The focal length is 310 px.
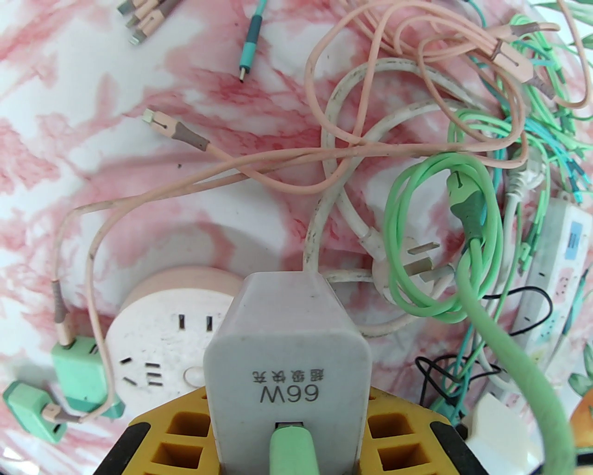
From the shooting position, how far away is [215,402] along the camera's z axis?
1.88 inches

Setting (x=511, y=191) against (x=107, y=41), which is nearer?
(x=107, y=41)

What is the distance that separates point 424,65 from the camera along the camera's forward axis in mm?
139

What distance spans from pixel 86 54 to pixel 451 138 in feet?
0.68

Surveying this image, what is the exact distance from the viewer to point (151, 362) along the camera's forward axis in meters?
0.13

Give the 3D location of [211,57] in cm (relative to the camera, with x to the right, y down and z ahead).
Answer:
(-3.7, -8.9, 13.1)

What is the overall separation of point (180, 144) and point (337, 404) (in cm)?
13.2

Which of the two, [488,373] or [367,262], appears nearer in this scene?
[367,262]

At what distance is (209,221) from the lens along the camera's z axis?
15.1cm

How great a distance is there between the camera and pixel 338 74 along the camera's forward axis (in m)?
0.14

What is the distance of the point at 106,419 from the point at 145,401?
0.258 feet

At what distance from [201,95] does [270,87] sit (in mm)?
34

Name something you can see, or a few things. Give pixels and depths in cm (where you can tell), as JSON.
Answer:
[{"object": "green cable", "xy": [505, 357]}, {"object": "plug", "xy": [282, 324], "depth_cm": 5.2}]

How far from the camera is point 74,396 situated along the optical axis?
13.2 centimetres

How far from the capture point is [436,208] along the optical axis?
17.4 cm

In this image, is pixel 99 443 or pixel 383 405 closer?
pixel 383 405

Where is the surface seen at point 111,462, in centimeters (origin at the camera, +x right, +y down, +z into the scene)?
(-3.6, 4.6, 4.3)

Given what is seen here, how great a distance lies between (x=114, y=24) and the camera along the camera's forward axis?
4.47 inches
